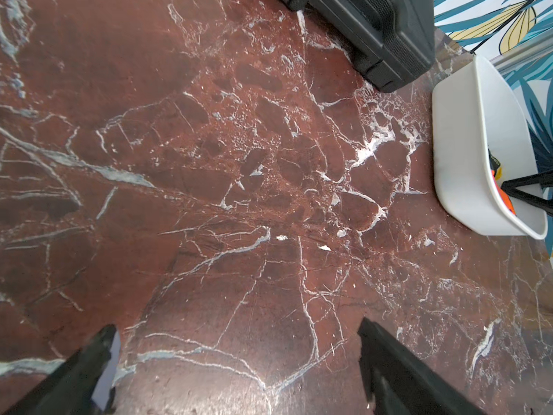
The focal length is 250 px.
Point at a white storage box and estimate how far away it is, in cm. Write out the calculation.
Pixel: (480, 122)
Endpoints: (466, 66), (497, 235)
Size in pixels = √((497 - 466)² + (235 - 66)²) = 172 px
True size ≈ 22.8 cm
Distance from the camera = focal length · true size / size in pixels = 250 · 22.8 / 172 = 33.1 cm
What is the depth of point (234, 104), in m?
0.214
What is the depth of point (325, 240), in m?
0.229
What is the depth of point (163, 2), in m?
0.203
